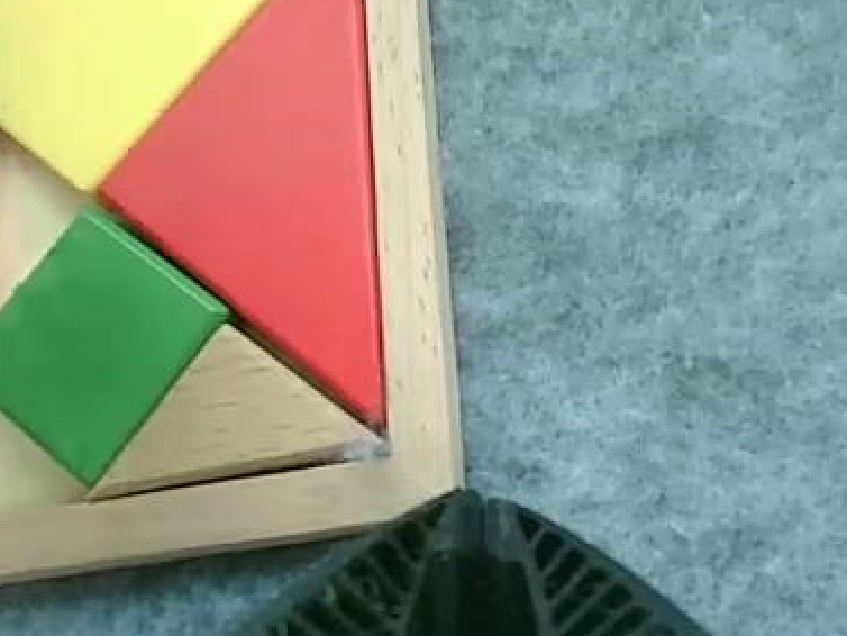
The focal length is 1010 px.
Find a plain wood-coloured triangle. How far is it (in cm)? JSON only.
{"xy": [241, 416], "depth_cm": 15.2}
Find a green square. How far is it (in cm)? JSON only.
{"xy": [106, 322], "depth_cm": 16.1}
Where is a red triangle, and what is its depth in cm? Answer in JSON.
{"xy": [246, 183], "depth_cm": 16.4}
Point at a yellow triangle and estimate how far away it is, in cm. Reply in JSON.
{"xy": [82, 52], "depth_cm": 17.8}
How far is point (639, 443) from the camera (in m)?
0.148
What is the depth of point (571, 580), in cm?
10.8
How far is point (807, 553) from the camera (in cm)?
14.0
